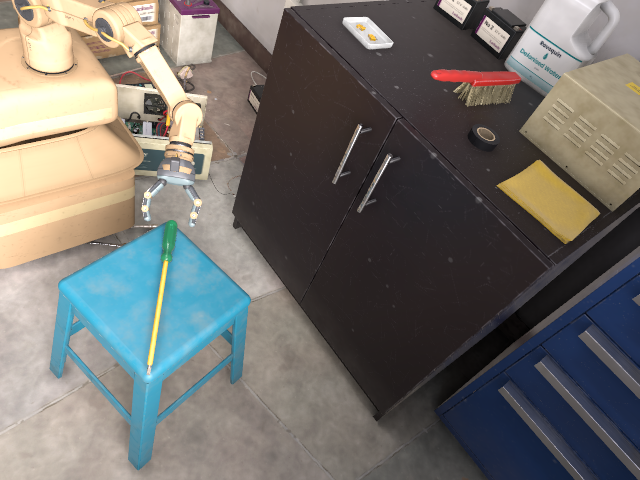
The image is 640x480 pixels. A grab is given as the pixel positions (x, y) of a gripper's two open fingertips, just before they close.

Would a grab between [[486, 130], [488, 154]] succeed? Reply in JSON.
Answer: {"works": true}

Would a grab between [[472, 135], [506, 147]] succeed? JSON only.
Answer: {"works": false, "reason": "finger_hits_object"}

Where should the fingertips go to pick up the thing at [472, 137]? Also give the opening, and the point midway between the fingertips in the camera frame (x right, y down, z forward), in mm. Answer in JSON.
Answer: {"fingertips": [[464, 129], [499, 151]], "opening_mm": 83, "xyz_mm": [333, -205, 1003]}

